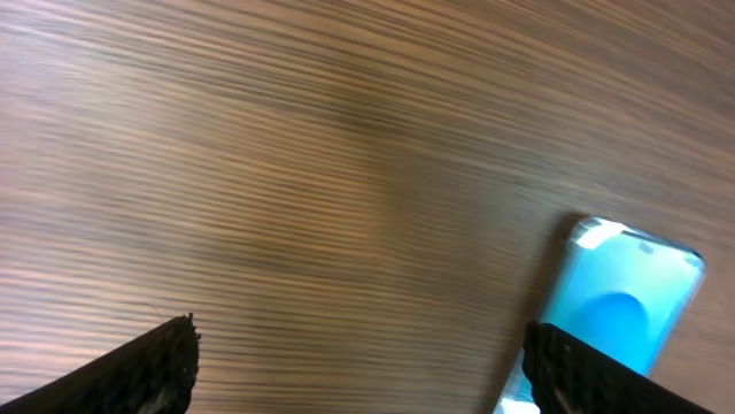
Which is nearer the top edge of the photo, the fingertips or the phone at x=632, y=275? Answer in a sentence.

The phone at x=632, y=275 is closer to the top edge than the fingertips.

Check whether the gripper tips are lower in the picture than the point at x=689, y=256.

Yes.

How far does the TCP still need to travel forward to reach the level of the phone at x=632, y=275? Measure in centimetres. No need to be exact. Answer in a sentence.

To be level with the phone at x=632, y=275, the gripper must still advance 6 cm.

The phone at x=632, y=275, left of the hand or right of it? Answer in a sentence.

The lateral correction needed for the phone at x=632, y=275 is to the right.

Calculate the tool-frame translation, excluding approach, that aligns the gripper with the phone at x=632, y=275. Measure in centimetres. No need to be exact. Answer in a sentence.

The in-plane displacement from the gripper axis to the phone at x=632, y=275 amounts to 11 cm to the right and 2 cm down.

